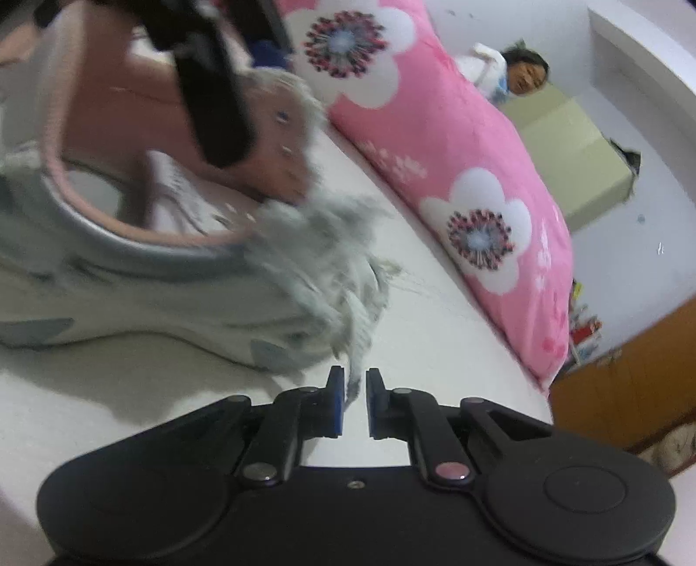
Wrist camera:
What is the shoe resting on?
It is resting on a plain white surface that looks like a bed.
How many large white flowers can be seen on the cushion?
Two
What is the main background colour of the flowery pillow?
Pink
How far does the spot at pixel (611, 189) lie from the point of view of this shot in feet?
5.1
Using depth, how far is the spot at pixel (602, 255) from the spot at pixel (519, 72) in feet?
5.1
